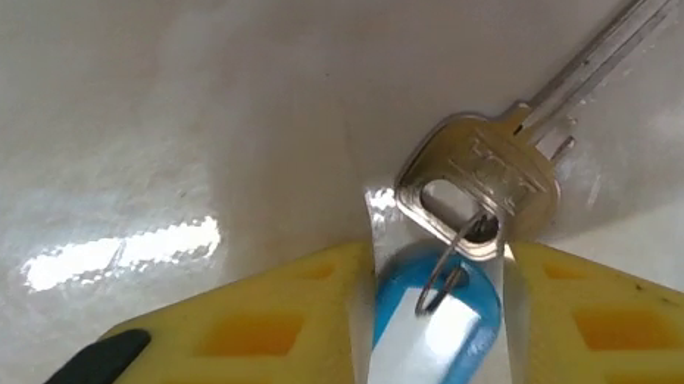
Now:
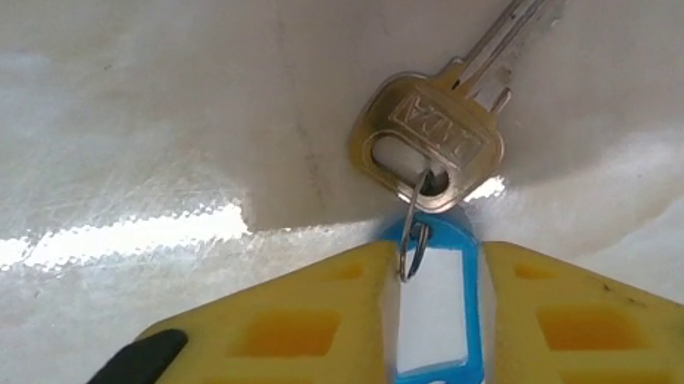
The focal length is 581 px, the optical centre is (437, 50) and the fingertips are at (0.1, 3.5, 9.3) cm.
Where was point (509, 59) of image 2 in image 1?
[576, 107]
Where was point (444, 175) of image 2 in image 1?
[494, 222]
